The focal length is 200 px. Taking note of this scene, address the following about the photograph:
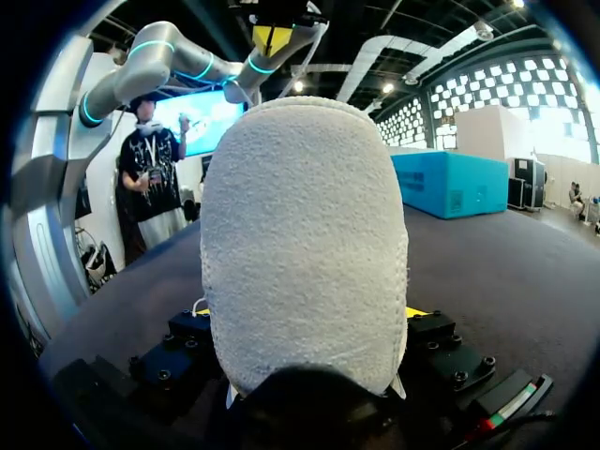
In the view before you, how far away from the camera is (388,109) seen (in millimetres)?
6135

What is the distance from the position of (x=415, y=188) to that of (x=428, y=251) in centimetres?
26.7

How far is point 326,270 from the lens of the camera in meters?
0.05

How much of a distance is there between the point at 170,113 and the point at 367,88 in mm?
6658

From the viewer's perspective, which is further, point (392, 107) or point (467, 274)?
point (392, 107)

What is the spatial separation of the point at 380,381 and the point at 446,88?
6794 mm

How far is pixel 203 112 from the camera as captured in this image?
1.41 m

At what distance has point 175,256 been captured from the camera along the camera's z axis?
28.6 cm

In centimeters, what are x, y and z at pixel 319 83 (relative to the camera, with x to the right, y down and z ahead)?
(20.9, -495.9, 533.8)

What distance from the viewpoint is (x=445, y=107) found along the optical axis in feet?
13.01

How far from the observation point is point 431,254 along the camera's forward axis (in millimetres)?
220

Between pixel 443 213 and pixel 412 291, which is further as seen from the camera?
pixel 443 213

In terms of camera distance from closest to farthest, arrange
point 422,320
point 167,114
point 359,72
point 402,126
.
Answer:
point 422,320 < point 167,114 < point 359,72 < point 402,126

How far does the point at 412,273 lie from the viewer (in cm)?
19.0

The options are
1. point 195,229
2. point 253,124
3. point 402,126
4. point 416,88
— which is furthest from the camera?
point 402,126

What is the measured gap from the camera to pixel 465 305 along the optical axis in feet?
0.40

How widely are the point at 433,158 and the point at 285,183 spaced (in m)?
0.42

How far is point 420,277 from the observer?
178mm

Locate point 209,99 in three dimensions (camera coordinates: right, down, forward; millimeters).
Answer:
(-985, -1244, 1383)

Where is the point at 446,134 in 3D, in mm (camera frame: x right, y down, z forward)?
(3910, -2809, 4296)

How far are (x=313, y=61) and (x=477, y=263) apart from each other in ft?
20.39

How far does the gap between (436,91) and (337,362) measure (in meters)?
6.97

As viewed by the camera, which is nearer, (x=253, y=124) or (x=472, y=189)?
(x=253, y=124)
